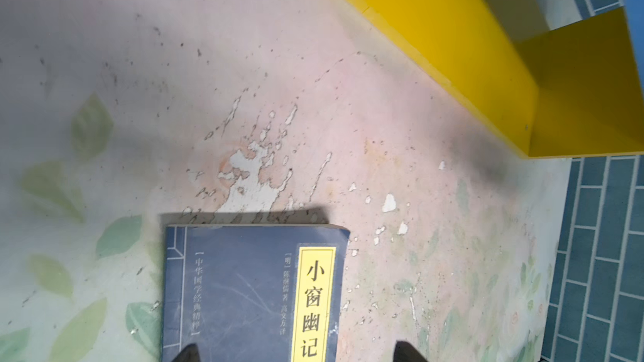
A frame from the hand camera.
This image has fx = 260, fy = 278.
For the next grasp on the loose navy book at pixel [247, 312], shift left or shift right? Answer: left
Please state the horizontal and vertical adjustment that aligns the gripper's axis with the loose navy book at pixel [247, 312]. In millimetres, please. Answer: 30 millimetres left; 49 millimetres down
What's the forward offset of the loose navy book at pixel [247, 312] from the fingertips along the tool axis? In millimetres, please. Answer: 63 millimetres
